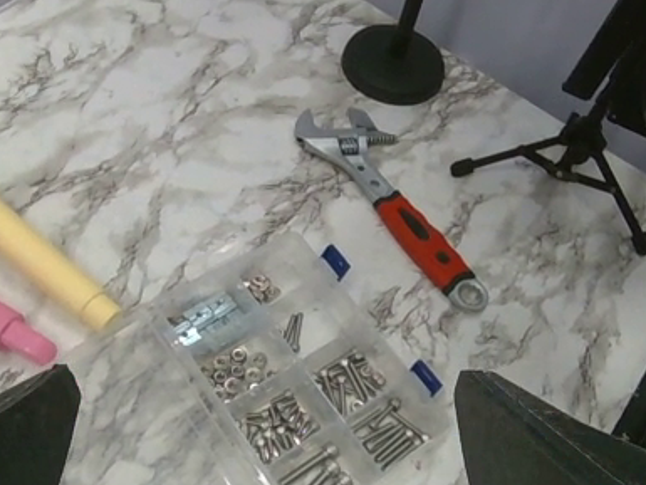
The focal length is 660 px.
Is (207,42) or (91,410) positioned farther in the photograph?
(207,42)

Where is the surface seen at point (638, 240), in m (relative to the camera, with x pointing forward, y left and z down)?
(0.626, -0.294, -0.001)

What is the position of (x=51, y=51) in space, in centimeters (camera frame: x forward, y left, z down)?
(66.2, 27.1, -19.0)

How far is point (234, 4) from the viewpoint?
0.746 metres

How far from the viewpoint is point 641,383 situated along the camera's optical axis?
0.552 meters

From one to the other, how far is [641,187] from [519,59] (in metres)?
0.196

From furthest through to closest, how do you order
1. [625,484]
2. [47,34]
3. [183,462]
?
1. [47,34]
2. [183,462]
3. [625,484]

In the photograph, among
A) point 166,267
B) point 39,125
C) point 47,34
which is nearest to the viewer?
point 166,267

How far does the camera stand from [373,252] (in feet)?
1.912

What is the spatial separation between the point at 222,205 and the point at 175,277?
0.084 m

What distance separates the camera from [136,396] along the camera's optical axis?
47.2 cm

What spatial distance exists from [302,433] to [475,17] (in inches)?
20.48

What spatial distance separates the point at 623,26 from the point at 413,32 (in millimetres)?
307

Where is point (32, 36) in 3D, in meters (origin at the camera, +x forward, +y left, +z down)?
(0.670, 0.293, -0.207)

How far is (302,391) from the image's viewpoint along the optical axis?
0.484 m

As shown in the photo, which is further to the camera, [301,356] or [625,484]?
[301,356]

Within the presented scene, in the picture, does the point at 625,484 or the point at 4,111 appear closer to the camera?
the point at 625,484

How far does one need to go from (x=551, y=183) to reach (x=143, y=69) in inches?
16.57

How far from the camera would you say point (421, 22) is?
80.6 centimetres

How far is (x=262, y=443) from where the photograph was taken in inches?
18.17

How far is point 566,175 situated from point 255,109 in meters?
0.313

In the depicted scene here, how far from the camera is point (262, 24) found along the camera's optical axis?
0.735 metres

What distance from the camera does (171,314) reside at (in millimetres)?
508
